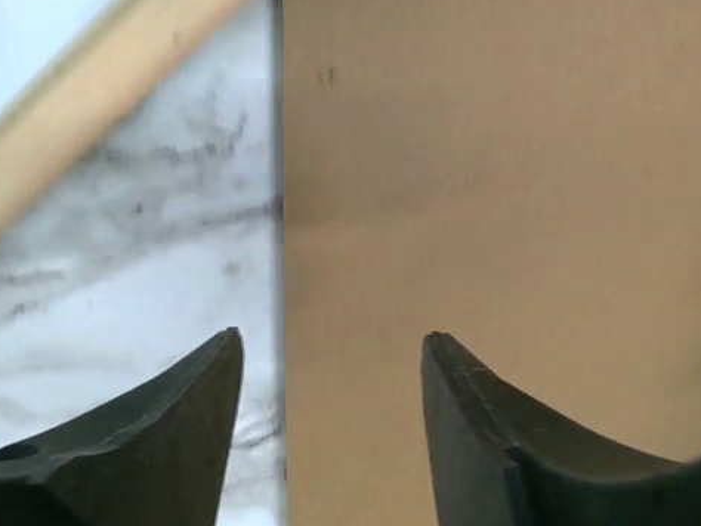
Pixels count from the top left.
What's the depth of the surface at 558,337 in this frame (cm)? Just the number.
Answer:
25
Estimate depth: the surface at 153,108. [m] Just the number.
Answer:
0.16
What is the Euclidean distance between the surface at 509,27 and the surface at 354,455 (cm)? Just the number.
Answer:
18
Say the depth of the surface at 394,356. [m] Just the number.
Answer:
0.23
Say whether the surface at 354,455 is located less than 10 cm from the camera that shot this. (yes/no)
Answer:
No
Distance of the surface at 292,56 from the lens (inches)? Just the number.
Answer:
6
